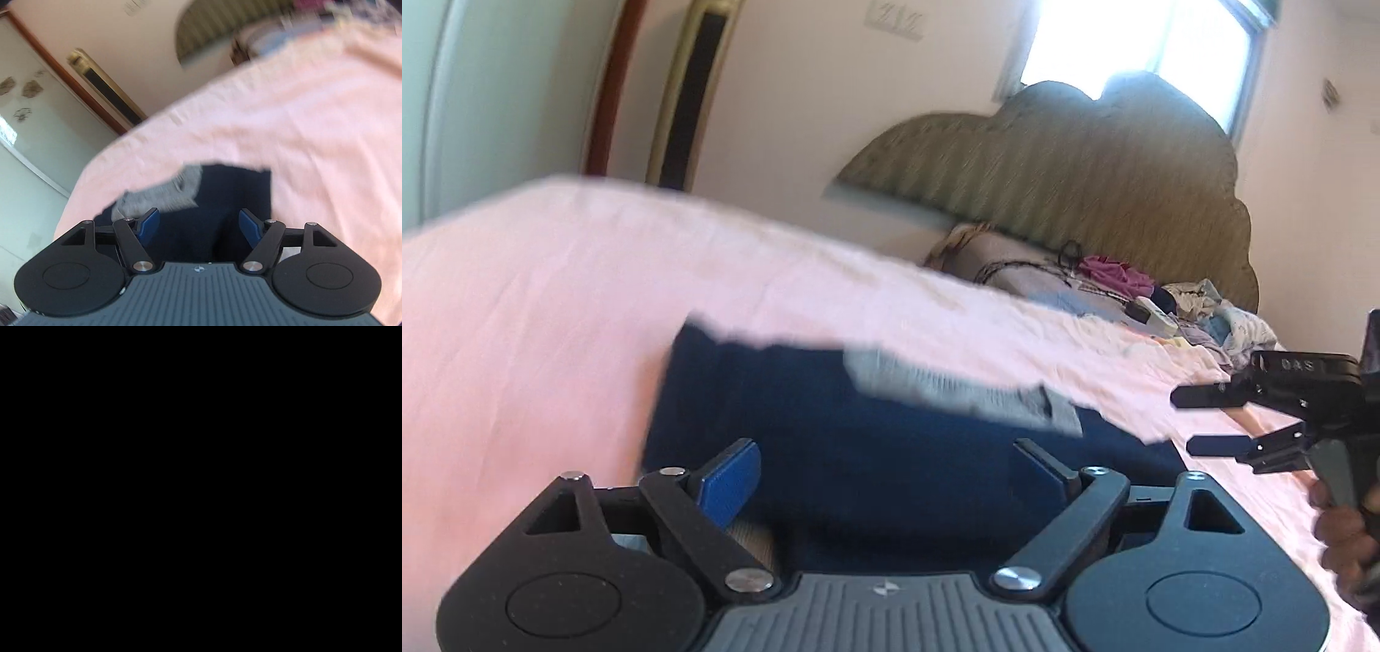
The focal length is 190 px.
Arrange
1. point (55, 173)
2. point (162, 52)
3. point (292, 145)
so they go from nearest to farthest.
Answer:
point (292, 145), point (55, 173), point (162, 52)

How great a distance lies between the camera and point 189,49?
38.89 inches

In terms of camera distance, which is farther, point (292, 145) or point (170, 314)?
point (292, 145)

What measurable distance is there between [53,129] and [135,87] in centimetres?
63.7

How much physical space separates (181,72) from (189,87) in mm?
126

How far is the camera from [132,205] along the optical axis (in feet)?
1.002

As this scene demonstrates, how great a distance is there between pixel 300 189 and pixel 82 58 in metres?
1.242

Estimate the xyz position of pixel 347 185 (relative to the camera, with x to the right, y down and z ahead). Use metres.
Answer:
(0.134, 0.015, 0.130)

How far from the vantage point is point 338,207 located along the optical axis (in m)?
0.125

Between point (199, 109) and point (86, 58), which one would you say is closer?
point (199, 109)

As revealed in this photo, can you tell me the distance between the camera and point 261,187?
176mm

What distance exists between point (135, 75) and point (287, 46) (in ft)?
3.477

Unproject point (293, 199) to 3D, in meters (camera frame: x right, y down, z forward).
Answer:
(0.090, 0.030, 0.159)

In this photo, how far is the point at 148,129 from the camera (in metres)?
0.494

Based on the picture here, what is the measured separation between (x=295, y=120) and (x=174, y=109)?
34.0 centimetres

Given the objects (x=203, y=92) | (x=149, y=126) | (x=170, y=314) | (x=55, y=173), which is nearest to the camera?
(x=170, y=314)

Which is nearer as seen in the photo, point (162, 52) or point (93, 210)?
point (93, 210)

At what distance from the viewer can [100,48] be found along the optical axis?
0.945 metres

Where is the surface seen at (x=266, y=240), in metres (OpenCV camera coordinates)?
(0.030, 0.032, 0.074)

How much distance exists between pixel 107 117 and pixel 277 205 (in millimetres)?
1487

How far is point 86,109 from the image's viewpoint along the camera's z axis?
3.967ft

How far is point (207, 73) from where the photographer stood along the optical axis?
1118 millimetres

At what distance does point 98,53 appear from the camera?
3.174ft
